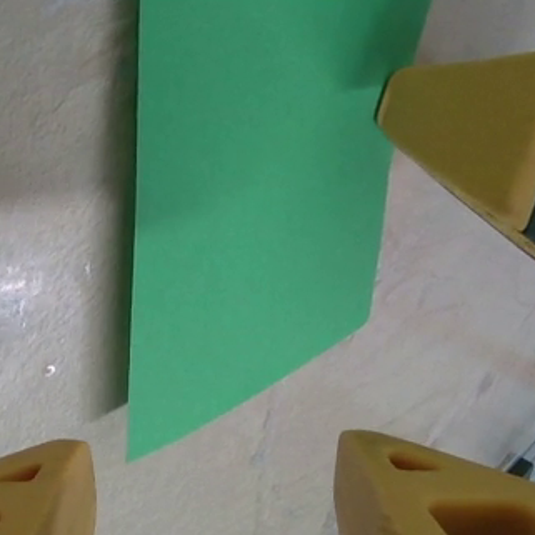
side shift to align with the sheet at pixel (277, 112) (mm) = right 14
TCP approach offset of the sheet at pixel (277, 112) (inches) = 2.5
